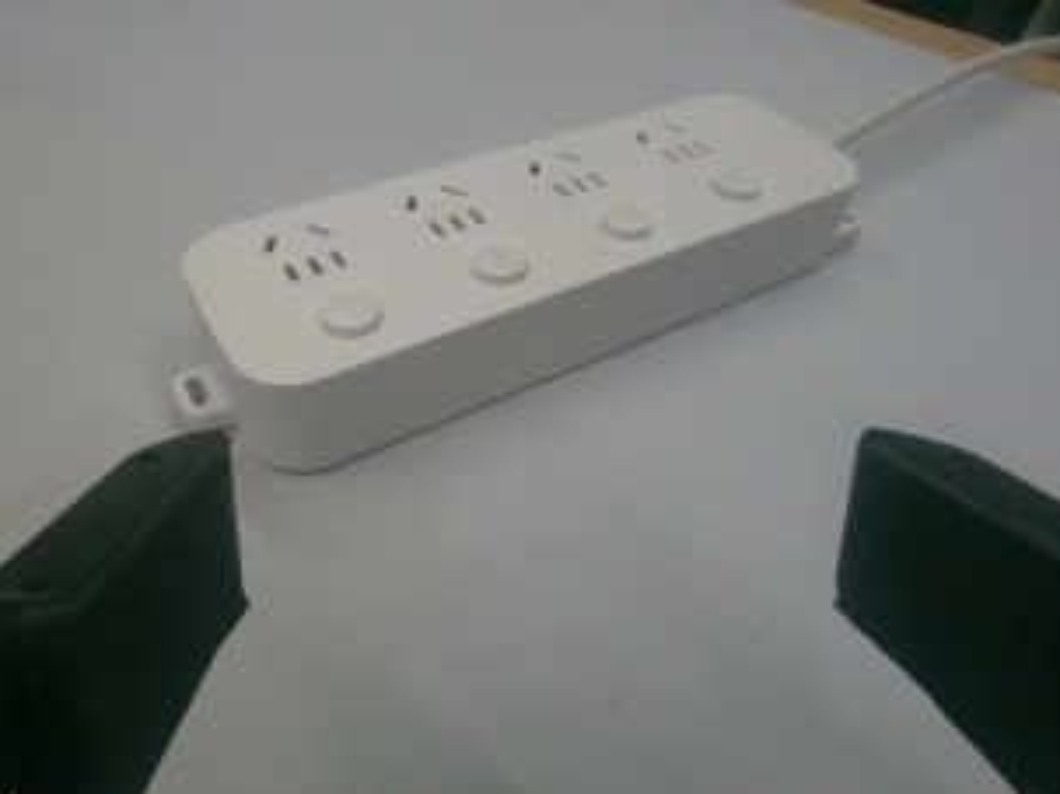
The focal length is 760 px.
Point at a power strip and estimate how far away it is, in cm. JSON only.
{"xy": [400, 299], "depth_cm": 18.7}
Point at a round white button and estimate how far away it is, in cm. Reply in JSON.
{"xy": [355, 309], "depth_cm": 18.2}
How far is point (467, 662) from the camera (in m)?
0.160
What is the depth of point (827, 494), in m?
0.192
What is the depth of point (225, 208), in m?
0.265
